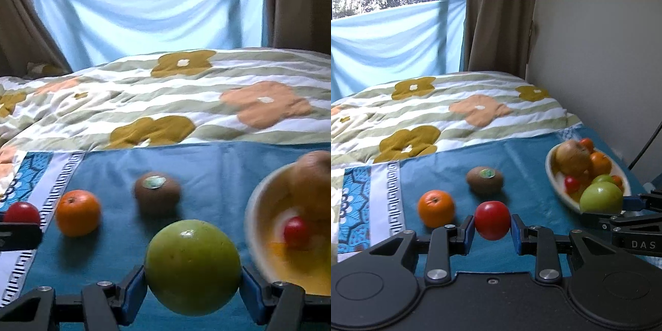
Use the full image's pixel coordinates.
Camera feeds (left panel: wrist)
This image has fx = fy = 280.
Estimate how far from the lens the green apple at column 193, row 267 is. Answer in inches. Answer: ~4.5 in.
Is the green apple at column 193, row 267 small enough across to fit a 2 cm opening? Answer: No.
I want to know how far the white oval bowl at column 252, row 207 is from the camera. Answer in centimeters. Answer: ~27.1 cm.
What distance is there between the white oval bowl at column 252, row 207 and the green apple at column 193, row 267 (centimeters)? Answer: ~16.9 cm.
